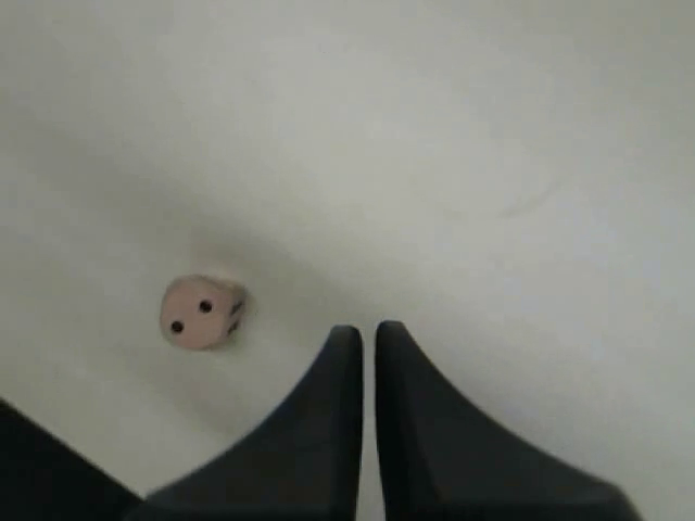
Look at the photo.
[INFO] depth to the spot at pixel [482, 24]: 0.250 metres
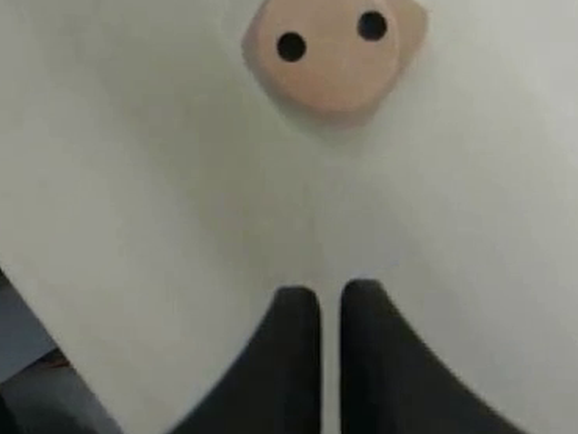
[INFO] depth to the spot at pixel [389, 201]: 0.180 metres
